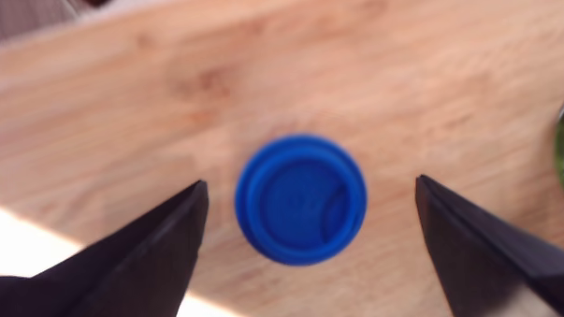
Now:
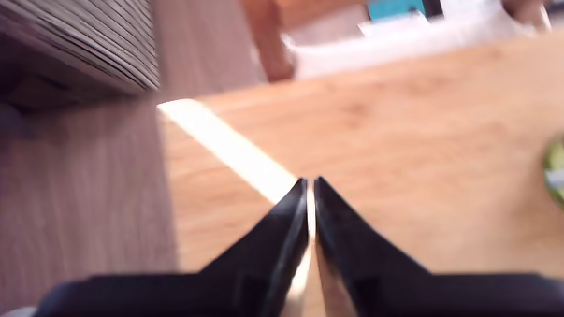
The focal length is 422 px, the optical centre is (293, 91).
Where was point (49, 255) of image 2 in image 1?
out of view
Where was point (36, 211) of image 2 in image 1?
out of view
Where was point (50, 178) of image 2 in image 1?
out of view
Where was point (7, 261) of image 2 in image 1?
out of view
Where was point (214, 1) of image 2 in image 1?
out of view
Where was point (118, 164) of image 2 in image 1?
out of view
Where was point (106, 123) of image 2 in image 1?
out of view
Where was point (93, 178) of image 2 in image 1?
out of view
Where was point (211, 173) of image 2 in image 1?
out of view
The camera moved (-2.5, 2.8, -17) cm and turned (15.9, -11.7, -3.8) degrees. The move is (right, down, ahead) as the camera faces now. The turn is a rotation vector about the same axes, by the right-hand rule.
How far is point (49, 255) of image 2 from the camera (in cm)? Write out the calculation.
Match in image 1: out of view, so can't triangulate
Depth ≈ 103.3 cm
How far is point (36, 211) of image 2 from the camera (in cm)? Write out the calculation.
Match in image 1: out of view, so can't triangulate
Depth ≈ 105.5 cm
